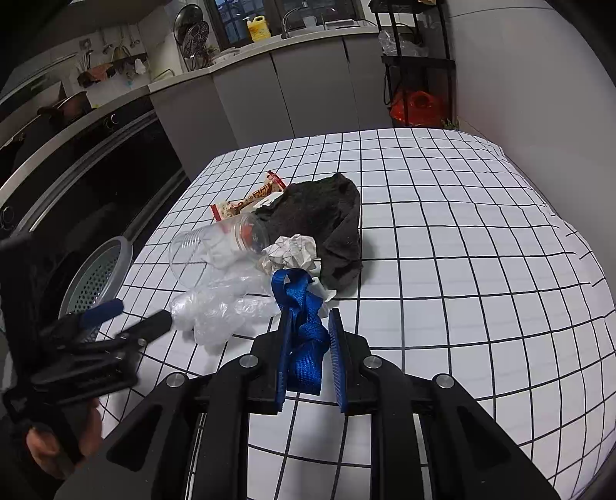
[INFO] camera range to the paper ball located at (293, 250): 195 millimetres
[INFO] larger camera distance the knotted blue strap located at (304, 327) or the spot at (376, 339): the spot at (376, 339)
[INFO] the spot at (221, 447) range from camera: 40 millimetres
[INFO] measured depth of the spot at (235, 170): 489 millimetres
